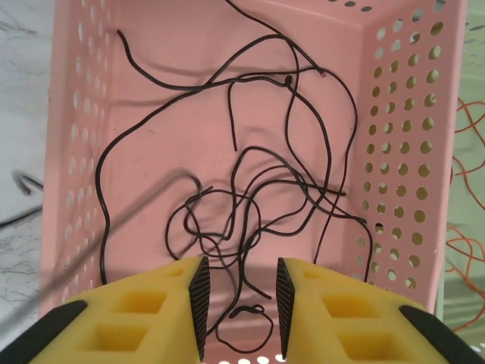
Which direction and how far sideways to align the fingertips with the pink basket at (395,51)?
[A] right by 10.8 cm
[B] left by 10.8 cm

A

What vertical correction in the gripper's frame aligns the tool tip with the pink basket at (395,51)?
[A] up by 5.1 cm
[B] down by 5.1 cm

A

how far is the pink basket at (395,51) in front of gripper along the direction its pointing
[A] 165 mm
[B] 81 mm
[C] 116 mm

A

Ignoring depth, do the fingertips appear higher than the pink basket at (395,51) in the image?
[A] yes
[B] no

B

